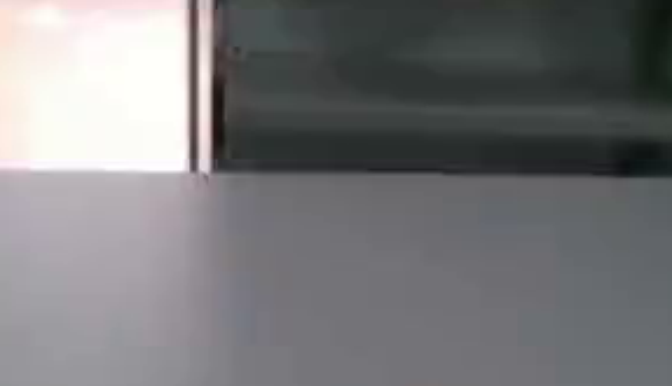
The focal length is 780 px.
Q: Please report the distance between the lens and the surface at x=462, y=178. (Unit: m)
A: 0.64m
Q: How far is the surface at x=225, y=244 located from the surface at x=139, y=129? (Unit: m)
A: 1.28m
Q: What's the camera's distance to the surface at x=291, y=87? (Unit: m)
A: 1.26m
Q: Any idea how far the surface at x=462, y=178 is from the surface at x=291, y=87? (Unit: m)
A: 0.66m
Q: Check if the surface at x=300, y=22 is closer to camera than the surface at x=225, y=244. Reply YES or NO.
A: NO
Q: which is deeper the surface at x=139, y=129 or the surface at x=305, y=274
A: the surface at x=139, y=129
